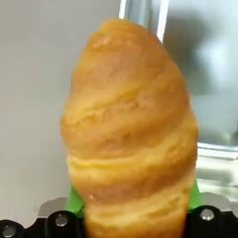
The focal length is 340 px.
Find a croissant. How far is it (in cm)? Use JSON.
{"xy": [130, 143], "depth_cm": 9.9}
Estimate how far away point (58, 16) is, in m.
0.253
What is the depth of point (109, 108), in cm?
9.9
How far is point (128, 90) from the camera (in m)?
0.098
